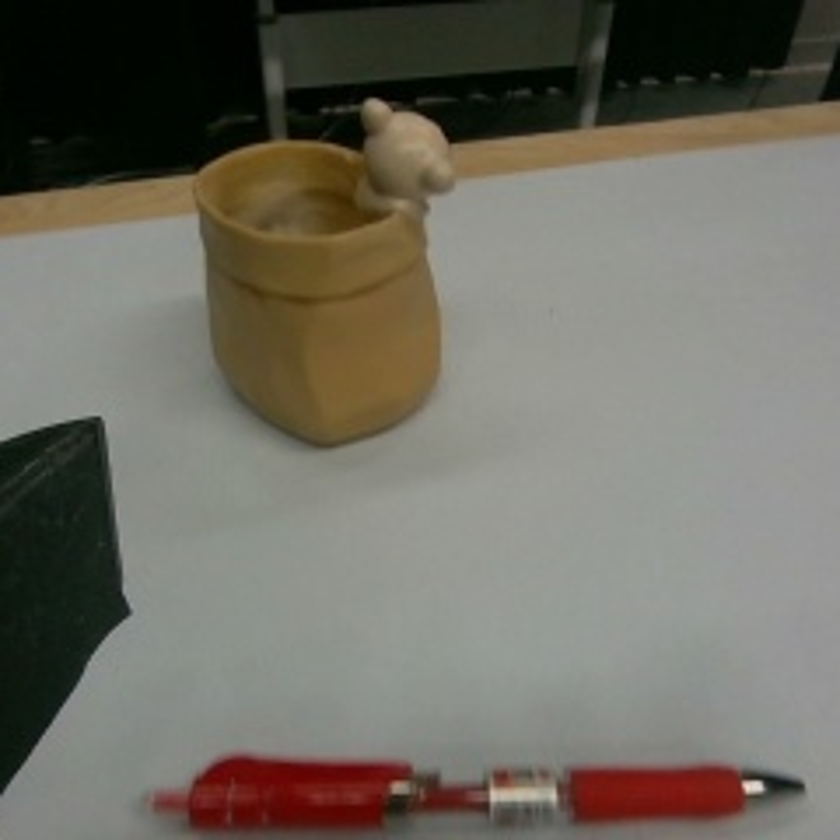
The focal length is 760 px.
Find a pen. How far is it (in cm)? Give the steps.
Pixel: (253, 792)
Edges: (155, 792), (799, 792)
Size in the image = 799 − 155 = 644 px
Real size ≈ 14.9 cm
Distance = focal length × real size ÷ size in the image = 760 × 14.9 ÷ 644 = 17.6 cm
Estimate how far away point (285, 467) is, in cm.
26.0
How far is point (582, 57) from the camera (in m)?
1.695
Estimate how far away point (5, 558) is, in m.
0.069
